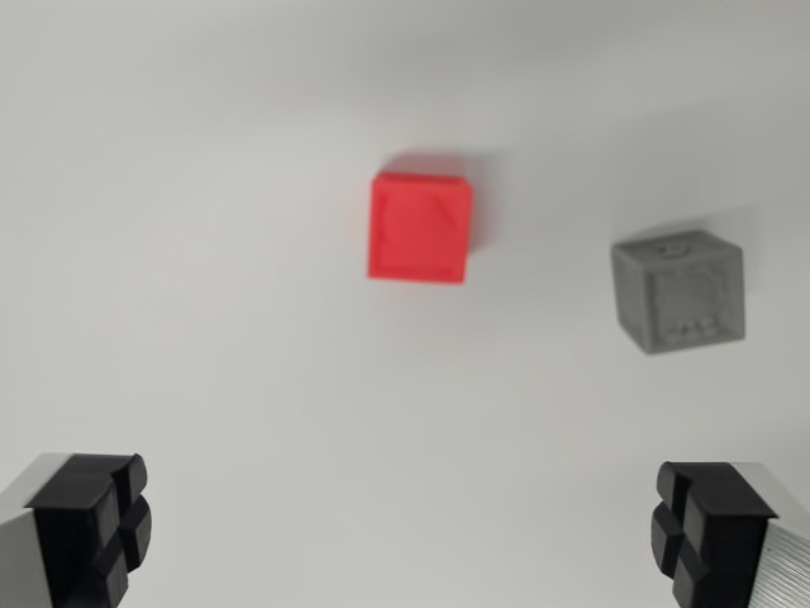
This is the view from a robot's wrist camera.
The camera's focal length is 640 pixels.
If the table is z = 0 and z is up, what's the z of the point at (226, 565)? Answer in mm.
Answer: 0 millimeters
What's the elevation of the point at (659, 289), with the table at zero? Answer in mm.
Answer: 51 millimeters
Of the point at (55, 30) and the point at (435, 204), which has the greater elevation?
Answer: the point at (435, 204)
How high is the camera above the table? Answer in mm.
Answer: 396 millimeters
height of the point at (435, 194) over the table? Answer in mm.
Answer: 52 millimeters
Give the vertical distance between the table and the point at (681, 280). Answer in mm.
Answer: 50 millimeters
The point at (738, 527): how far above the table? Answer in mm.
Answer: 318 millimeters
